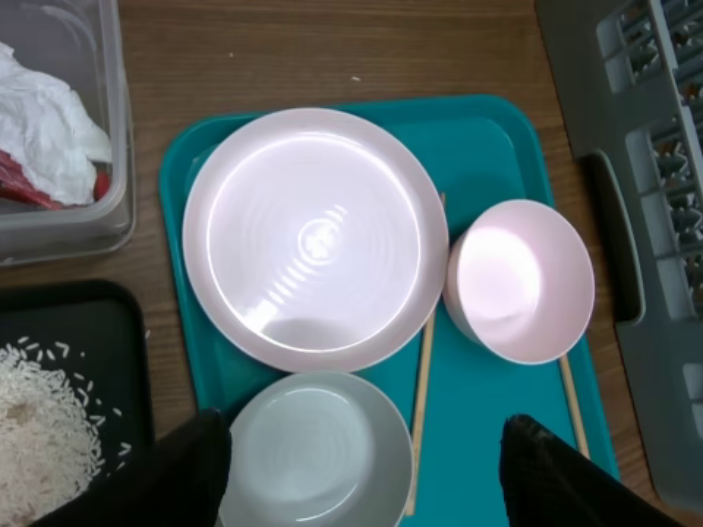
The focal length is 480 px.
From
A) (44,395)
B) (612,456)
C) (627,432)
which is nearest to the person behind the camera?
(44,395)

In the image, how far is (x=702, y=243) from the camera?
34.1 centimetres

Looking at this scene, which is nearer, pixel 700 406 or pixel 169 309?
pixel 169 309

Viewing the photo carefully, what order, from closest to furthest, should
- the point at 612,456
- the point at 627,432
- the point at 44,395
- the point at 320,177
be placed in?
the point at 44,395, the point at 320,177, the point at 612,456, the point at 627,432

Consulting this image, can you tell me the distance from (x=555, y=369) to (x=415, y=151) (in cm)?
21.6

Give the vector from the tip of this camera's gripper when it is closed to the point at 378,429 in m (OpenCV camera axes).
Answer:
(0.016, 0.078, 0.223)

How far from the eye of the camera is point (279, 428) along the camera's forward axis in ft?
1.04

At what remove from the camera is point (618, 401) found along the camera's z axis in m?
0.41

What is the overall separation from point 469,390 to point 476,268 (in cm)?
9.5

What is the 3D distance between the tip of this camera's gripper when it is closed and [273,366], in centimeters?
22.3

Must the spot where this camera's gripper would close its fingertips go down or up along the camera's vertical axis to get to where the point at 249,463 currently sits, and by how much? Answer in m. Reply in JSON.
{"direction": "down", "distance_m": 0.095}

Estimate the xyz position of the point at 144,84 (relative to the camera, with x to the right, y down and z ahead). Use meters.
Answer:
(-0.142, -0.123, 0.330)

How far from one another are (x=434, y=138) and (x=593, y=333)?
0.22 metres

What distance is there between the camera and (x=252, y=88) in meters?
0.35

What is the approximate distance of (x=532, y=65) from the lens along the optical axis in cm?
43.1

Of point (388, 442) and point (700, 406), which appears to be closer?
point (388, 442)

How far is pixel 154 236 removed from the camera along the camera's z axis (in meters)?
0.32

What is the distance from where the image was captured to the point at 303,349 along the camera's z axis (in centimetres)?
33.1

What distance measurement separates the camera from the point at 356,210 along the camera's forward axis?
1.172ft

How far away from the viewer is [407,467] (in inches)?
11.75

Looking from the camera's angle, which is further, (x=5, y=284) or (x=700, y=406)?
(x=700, y=406)

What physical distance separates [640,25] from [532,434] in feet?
1.30

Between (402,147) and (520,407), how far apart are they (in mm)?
227

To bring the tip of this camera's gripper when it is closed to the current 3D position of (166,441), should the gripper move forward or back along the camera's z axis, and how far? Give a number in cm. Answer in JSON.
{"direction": "back", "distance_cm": 1.8}

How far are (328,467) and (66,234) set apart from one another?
0.22 meters

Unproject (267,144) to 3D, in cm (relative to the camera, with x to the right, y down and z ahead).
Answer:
(-5.8, -8.3, 33.3)

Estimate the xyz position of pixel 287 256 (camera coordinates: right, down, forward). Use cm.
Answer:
(-4.5, -0.5, 33.9)
